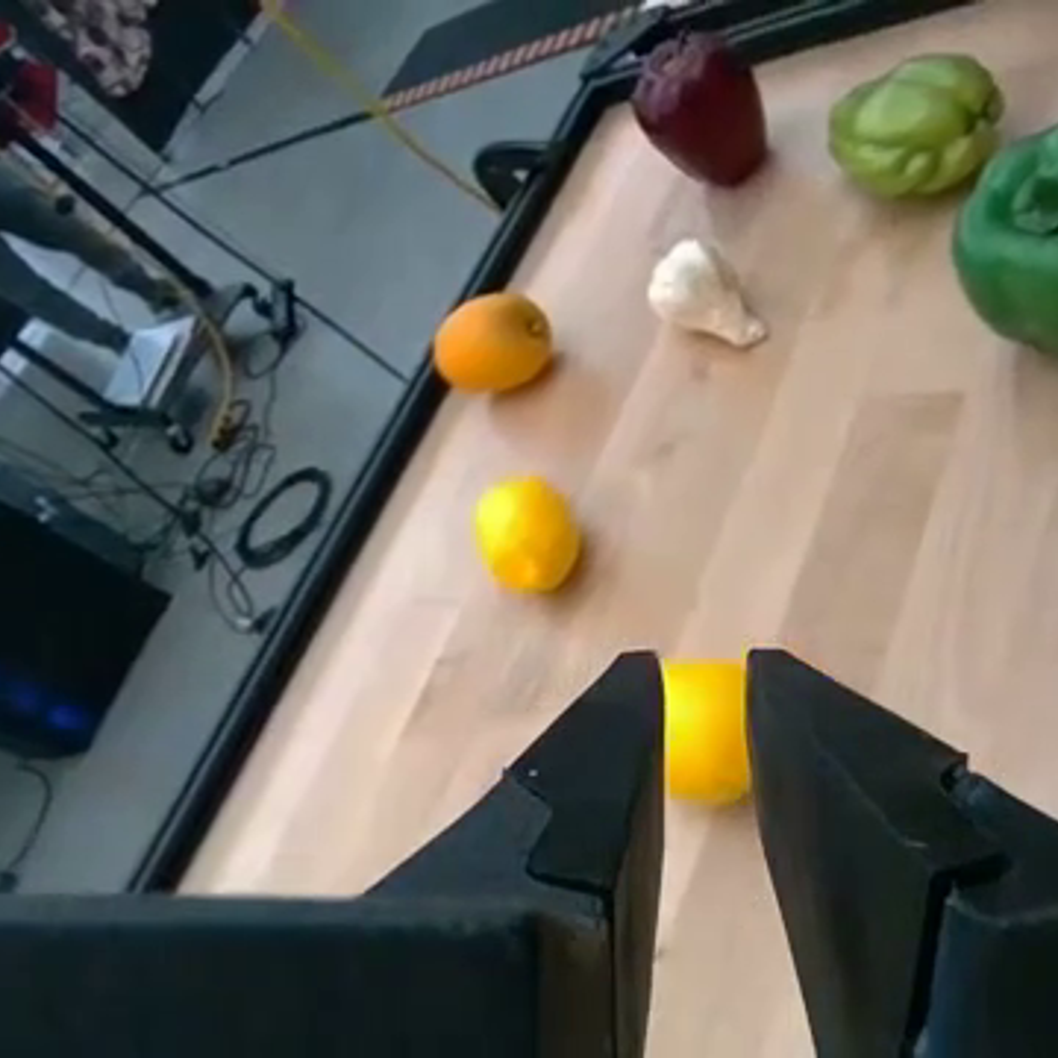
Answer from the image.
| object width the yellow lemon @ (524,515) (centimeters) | 4.7 |
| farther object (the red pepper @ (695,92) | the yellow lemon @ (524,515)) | red pepper |
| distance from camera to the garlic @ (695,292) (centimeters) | 49.5 |
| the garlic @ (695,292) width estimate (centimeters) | 4.1 |
